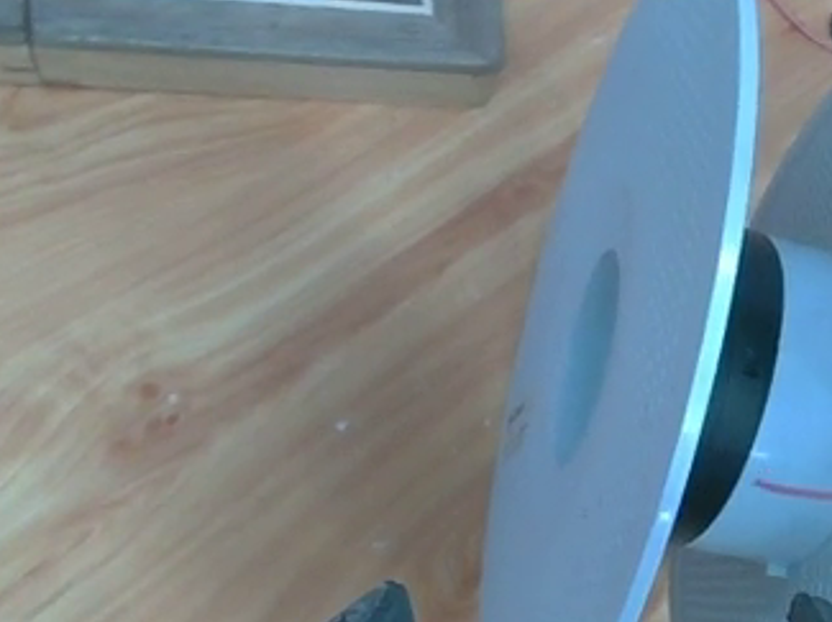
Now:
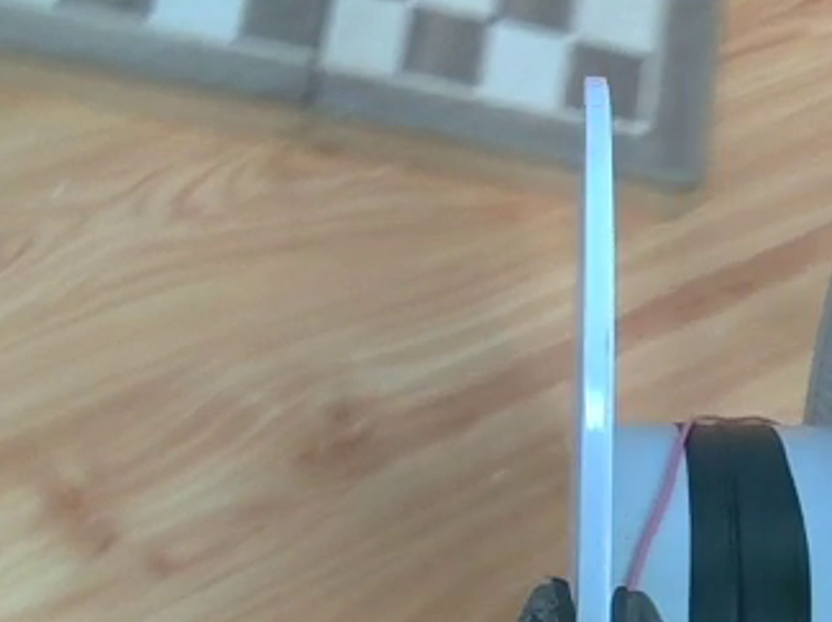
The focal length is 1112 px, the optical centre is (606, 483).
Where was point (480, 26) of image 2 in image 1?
out of view
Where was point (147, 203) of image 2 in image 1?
out of view
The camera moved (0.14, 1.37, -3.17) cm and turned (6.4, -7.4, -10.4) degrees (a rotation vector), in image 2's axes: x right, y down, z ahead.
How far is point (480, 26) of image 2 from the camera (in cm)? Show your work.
Match in image 1: out of view, so can't triangulate
Depth by eye ≈ 40.6 cm
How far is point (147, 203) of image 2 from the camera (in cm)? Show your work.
Match in image 1: out of view, so can't triangulate
Depth by eye ≈ 39.2 cm
